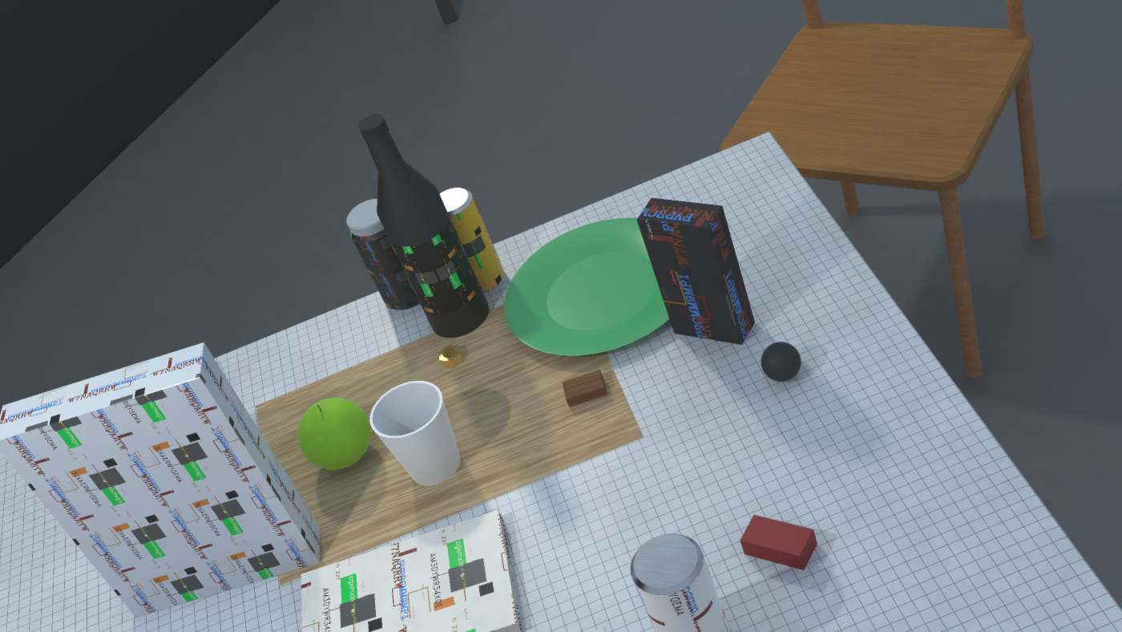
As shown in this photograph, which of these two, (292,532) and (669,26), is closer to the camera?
(292,532)

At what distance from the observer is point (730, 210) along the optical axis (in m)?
1.793

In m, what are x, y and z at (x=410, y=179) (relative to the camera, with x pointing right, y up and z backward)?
(-0.171, 0.155, -1.640)

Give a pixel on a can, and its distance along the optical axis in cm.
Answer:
(677, 586), 124.5 cm

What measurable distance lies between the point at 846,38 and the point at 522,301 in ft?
3.812

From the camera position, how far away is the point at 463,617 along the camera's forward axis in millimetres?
1421

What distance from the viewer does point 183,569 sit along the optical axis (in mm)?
1537

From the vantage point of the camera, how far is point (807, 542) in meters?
1.363

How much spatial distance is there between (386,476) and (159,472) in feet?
0.900

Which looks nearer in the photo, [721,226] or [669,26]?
[721,226]

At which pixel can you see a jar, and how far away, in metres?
(380, 257), 1.772 metres

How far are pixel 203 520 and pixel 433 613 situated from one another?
265mm

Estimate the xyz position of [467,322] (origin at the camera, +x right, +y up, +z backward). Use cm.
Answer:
(-11.3, -0.7, -175.5)

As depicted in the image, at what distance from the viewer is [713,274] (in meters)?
1.550

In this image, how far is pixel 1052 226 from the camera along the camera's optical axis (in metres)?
2.799

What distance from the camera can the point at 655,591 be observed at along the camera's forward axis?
124.9 centimetres

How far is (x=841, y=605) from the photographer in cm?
132.8

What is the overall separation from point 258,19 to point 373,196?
1.189 meters

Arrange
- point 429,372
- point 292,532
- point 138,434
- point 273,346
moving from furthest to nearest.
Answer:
1. point 273,346
2. point 429,372
3. point 292,532
4. point 138,434
